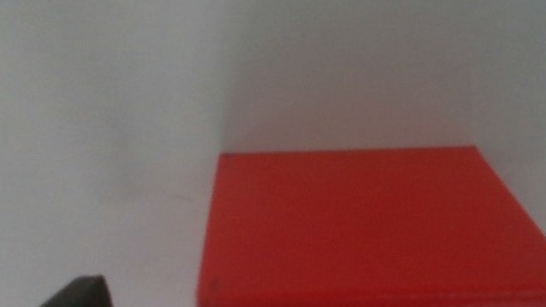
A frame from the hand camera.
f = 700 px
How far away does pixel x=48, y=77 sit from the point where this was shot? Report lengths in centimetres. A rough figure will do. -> 13 cm
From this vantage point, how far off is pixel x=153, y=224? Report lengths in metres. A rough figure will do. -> 0.14 m
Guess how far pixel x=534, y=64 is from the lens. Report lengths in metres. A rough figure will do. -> 0.14 m
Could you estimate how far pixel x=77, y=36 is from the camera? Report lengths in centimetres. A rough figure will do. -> 13 cm
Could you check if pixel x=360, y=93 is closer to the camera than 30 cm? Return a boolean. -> true
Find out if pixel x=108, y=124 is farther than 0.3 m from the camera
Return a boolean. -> false
